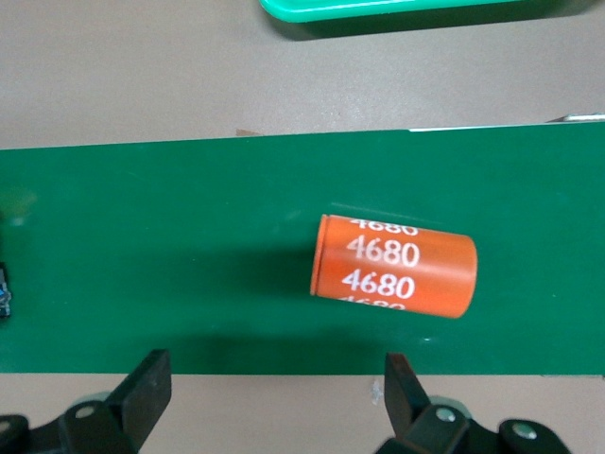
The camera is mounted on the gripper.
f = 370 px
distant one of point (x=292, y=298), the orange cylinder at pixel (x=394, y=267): point (x=292, y=298)
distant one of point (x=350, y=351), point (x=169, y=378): point (x=350, y=351)
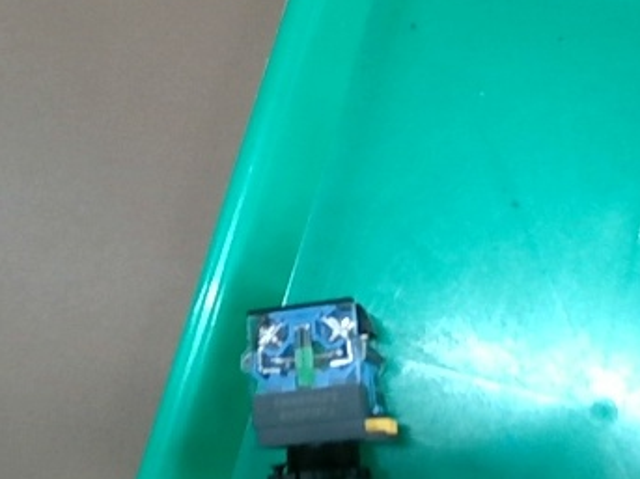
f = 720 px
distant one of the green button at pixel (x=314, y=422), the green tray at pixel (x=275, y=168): the green tray
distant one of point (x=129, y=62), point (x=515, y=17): point (x=129, y=62)
